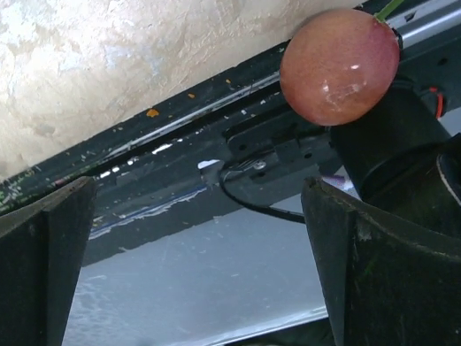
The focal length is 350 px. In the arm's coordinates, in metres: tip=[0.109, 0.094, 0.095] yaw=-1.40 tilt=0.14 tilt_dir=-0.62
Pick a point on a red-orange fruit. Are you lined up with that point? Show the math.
Red-orange fruit: pixel (340, 61)
Spot straight below the gripper: (184, 66)
Gap right in the image: about 0.075 m
Gap up in the image: about 0.027 m
Image right, in the arm's axes = (cos(yaw), sin(yaw)) = (cos(-1.40), sin(-1.40)) = (0.170, -0.985)
Image up, in the arm's axes = (-sin(yaw), cos(yaw)) = (0.985, 0.170)
Move = gap right * image right + gap up * image up = 0.075 * (0.170, -0.985) + 0.027 * (0.985, 0.170) = (0.039, -0.069) m
Target = tip + move = (0.109, 0.094) + (0.039, -0.069) = (0.148, 0.025) m
Length of the move = sqrt(0.039^2 + (-0.069)^2) = 0.079 m
Lined up (within 0.02 m)? 0.079 >= 0.02, so no
